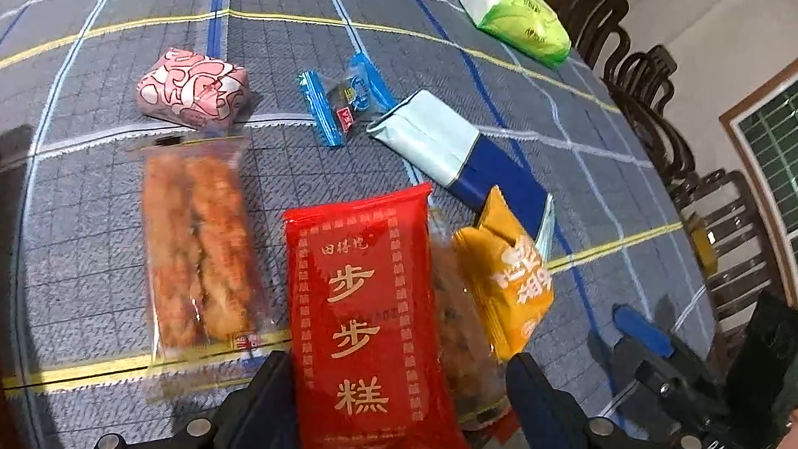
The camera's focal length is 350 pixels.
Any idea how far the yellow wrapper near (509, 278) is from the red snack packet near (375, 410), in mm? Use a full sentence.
distance from the yellow wrapper near (509, 278) to the red snack packet near (375, 410) is roughly 81 mm
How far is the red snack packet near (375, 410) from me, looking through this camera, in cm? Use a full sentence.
The red snack packet near (375, 410) lies at roughly 9.8 cm from the camera.
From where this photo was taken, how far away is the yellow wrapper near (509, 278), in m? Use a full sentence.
The yellow wrapper near (509, 278) appears at a camera distance of 0.144 m.
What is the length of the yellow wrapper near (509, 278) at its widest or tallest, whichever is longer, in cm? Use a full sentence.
At its longest, the yellow wrapper near (509, 278) measures roughly 6.4 cm.
